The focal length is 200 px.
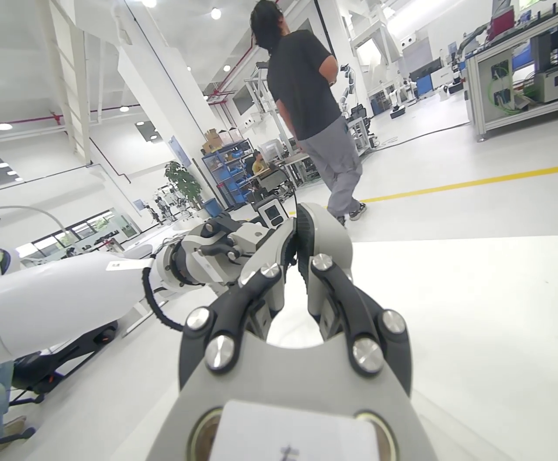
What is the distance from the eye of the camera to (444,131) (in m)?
3.268

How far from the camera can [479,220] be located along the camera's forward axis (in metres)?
1.313

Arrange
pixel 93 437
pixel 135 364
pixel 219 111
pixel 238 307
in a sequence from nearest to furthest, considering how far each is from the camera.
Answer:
pixel 238 307 < pixel 93 437 < pixel 135 364 < pixel 219 111

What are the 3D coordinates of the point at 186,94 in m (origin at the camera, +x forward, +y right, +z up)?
(4.527, -2.548, 2.829)

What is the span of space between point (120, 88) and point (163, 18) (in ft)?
6.949

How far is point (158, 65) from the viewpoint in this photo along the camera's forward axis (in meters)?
4.161

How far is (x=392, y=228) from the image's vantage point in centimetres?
164.2

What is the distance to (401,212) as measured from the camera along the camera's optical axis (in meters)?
1.807

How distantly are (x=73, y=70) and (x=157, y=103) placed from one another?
6.426 ft

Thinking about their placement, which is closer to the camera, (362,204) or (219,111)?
(362,204)

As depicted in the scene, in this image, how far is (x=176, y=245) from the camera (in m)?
0.217

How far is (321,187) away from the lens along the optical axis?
3559mm

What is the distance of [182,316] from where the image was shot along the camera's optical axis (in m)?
1.857

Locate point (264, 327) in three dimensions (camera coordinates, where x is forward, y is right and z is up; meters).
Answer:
(0.083, -0.013, -0.048)

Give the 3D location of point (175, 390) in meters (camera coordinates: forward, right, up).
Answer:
(0.351, -0.217, -0.316)

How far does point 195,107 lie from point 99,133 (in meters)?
3.264

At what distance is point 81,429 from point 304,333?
1.995 meters

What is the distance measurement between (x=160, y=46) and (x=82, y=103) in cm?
254.0

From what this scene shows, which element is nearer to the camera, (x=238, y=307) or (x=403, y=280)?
(x=238, y=307)

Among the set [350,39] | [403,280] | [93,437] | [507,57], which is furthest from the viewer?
[350,39]

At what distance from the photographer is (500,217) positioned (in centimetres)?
126.0

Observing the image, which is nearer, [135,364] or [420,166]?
[135,364]

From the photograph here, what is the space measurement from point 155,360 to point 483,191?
2.891 meters
